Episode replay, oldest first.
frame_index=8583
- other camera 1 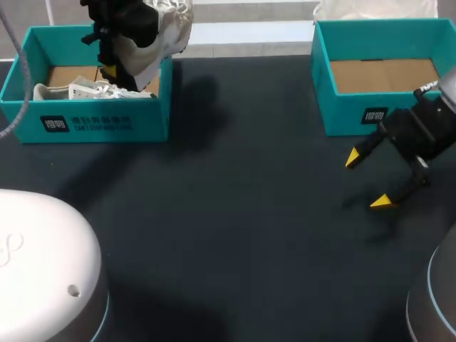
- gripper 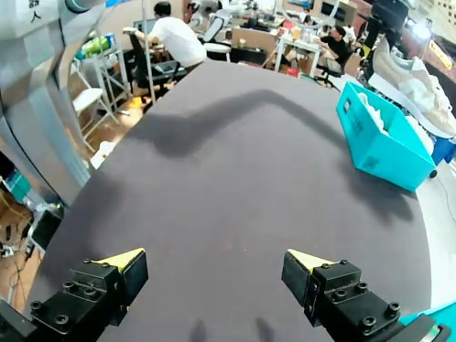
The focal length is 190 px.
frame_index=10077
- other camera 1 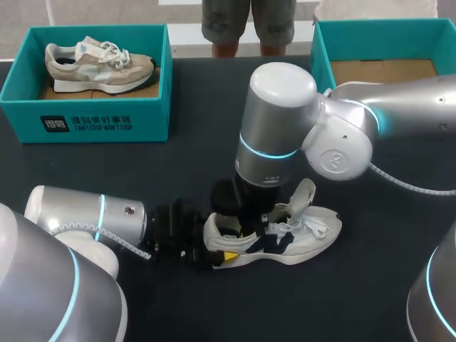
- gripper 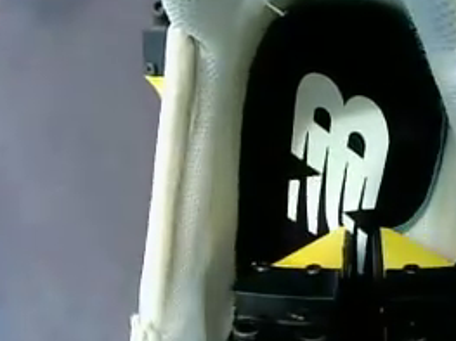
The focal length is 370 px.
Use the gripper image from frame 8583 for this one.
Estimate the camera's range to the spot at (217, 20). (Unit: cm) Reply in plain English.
Approximately 246.6 cm.
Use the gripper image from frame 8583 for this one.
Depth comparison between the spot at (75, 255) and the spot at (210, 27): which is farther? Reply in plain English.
The more distant is the spot at (210, 27).
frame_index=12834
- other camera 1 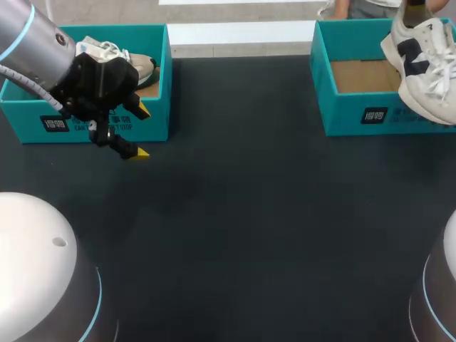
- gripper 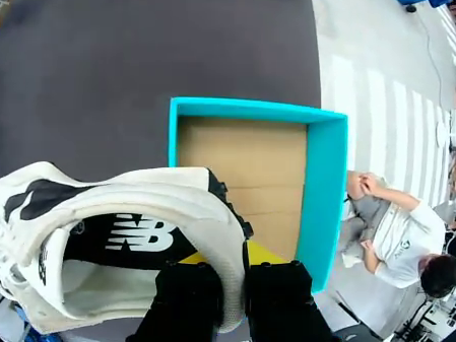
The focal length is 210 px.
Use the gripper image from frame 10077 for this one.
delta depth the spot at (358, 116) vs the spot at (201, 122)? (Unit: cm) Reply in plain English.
The spot at (358, 116) sits 2.2 cm further back.
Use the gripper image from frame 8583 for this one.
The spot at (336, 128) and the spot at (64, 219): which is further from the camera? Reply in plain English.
The spot at (336, 128) is the more distant one.
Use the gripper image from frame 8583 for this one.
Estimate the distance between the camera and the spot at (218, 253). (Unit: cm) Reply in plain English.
The spot at (218, 253) sits about 30.0 cm away.
